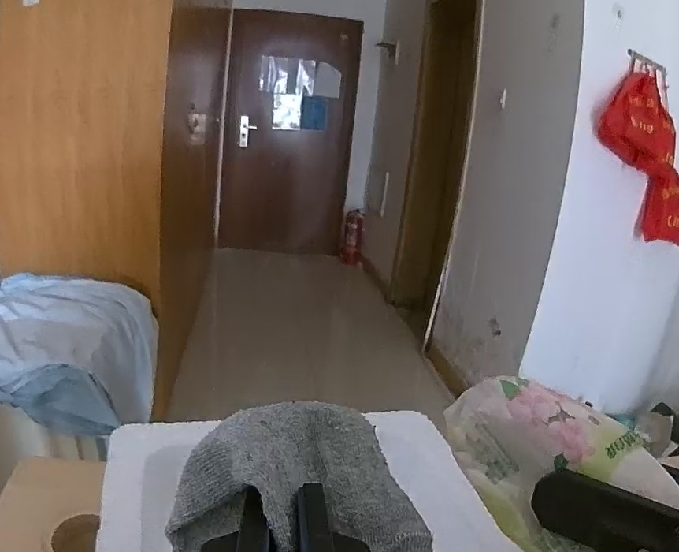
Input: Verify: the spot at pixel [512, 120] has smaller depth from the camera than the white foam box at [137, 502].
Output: no
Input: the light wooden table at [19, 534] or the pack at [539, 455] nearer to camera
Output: pack
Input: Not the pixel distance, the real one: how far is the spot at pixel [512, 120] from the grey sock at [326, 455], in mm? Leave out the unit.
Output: 1957
